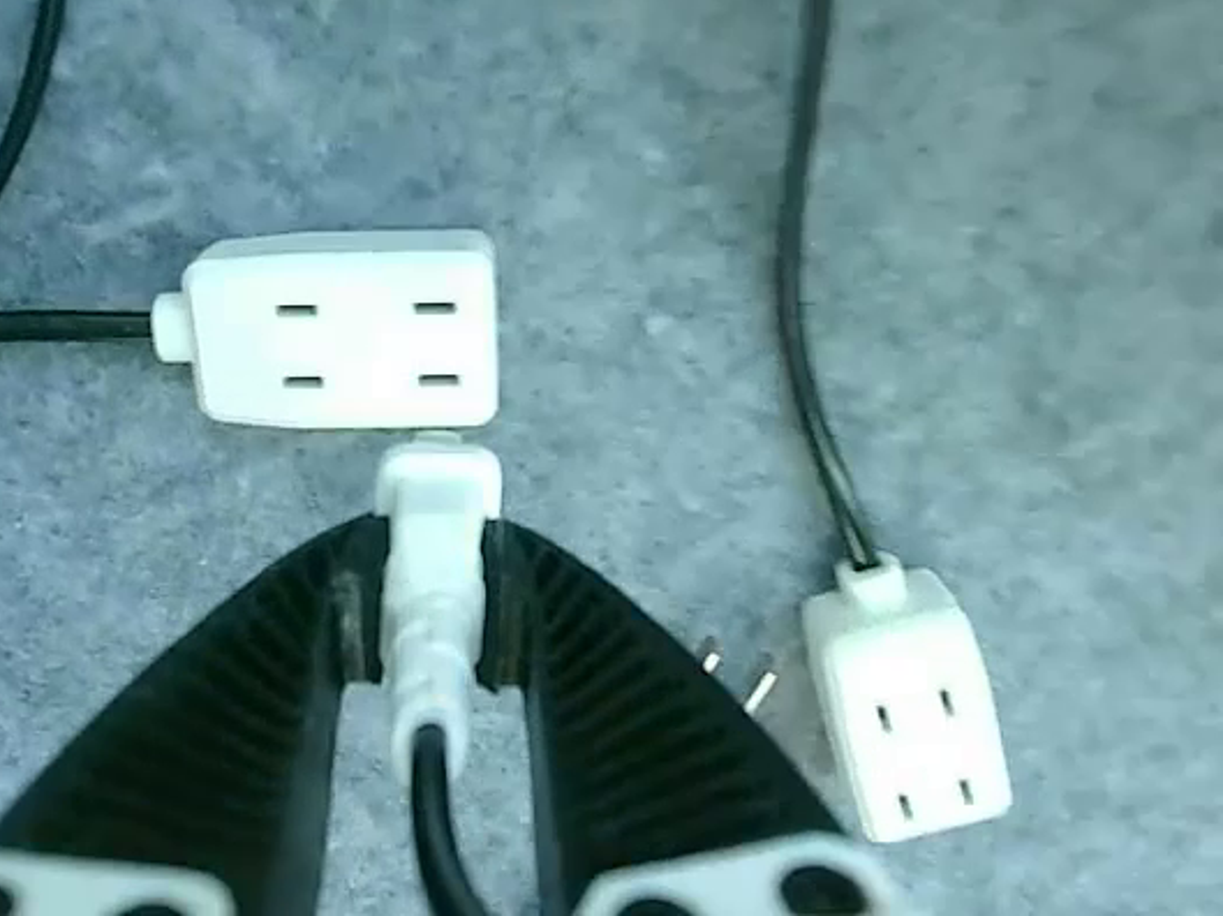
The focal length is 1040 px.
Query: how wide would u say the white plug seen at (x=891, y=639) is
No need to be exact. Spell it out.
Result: three centimetres
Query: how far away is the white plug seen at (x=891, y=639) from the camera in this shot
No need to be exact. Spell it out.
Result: nineteen centimetres
